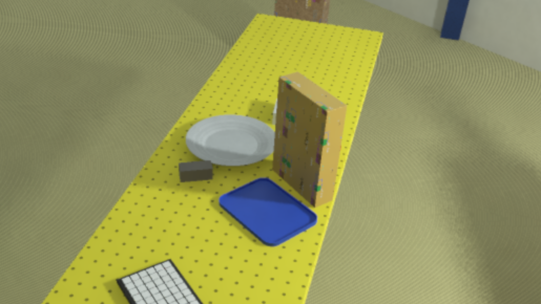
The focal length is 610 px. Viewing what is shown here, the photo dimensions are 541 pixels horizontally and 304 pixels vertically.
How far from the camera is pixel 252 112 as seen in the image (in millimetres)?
1930

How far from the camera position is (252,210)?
153.6 centimetres

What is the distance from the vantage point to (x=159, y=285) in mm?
1292

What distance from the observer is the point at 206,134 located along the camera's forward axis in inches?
70.88

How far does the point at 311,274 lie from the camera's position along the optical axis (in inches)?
53.97

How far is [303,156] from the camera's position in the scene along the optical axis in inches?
60.50

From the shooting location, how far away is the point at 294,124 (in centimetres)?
152.5

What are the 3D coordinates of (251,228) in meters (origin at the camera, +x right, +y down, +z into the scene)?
(-0.046, 0.186, 1.481)

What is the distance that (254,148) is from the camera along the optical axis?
5.778 ft

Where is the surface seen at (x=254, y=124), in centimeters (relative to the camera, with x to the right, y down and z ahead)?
(-4.8, -8.3, 184.3)

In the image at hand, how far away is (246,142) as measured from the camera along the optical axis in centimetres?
178.5
